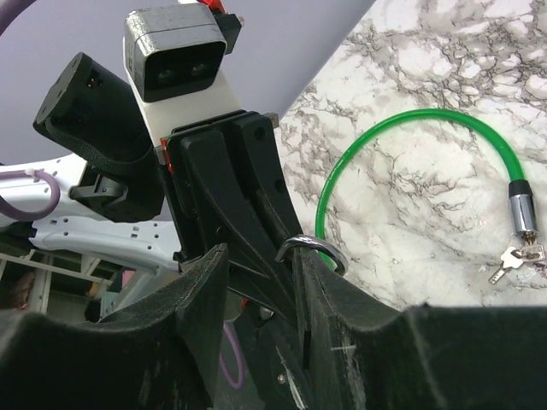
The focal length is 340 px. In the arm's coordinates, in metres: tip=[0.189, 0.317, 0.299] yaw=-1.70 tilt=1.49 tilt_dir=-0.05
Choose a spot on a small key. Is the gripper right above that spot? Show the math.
Small key: pixel (511, 258)
Going straight down, the gripper lands at: (465, 345)
Error right in the picture ≈ 0.066 m
Error up in the picture ≈ 0.071 m
Picture right, in the arm's axes = (cos(yaw), sin(yaw)) = (cos(-1.70), sin(-1.70)) = (-0.129, -0.992)
Picture up, in the arm's axes = (-sin(yaw), cos(yaw)) = (0.992, -0.129)
Move = error right · picture right + error up · picture up = 0.066 · (-0.129, -0.992) + 0.071 · (0.992, -0.129) = (0.062, -0.075) m
Goal = tip + move = (0.189, 0.317) + (0.062, -0.075) = (0.251, 0.242) m
Distance to move = √(0.062² + (-0.075)²) = 0.097 m
Lined up (within 0.02 m)? 0.097 ≥ 0.02, so no
